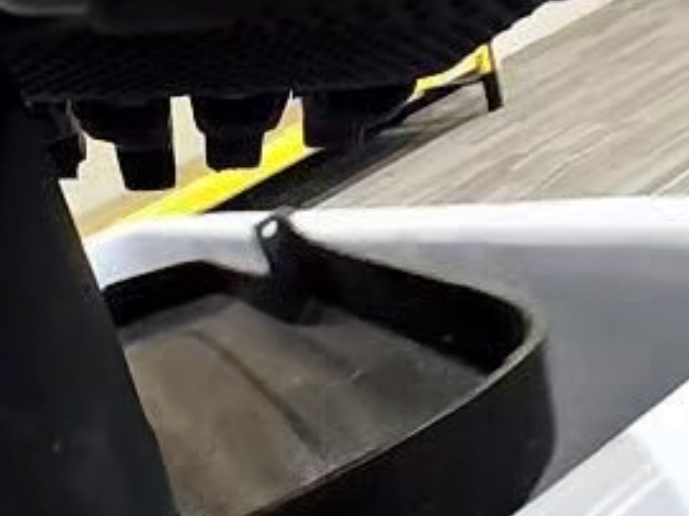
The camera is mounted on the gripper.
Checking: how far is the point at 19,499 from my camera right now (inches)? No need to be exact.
2 in
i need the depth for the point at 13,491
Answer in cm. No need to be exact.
5 cm
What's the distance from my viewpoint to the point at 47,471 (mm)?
56 mm
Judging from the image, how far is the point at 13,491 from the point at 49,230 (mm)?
21 mm
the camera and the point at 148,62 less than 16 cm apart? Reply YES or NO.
YES
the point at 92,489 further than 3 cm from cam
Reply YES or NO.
YES
